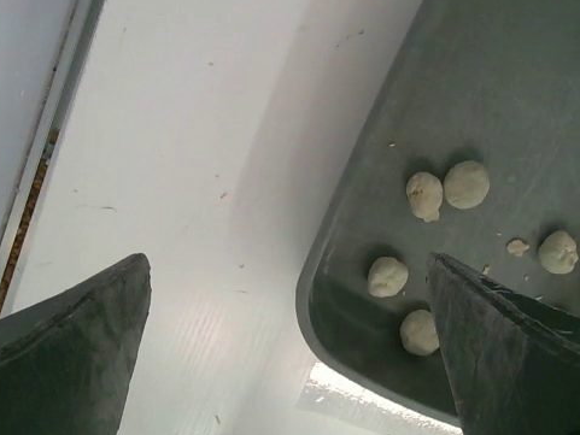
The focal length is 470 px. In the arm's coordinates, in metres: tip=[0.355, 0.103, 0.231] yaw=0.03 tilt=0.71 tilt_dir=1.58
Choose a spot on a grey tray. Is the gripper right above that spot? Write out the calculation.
Grey tray: pixel (533, 70)
Going straight down, the gripper lands at: (287, 185)
Gap right in the picture ≈ 0.184 m
Gap up in the picture ≈ 0.084 m
Picture right, in the arm's axes = (cos(yaw), sin(yaw)) = (cos(0.03), sin(0.03)) = (1.000, 0.030)
Picture up, in the arm's axes = (-sin(yaw), cos(yaw)) = (-0.030, 1.000)
Move = gap right × picture right + gap up × picture up = 0.184 × (1.000, 0.030) + 0.084 × (-0.030, 1.000) = (0.181, 0.090) m
New position = tip + move = (0.355, 0.103) + (0.181, 0.090) = (0.536, 0.193) m
Length of the move = √(0.181² + 0.090²) = 0.202 m
Lined up (within 0.02 m)? 0.202 ≥ 0.02, so no
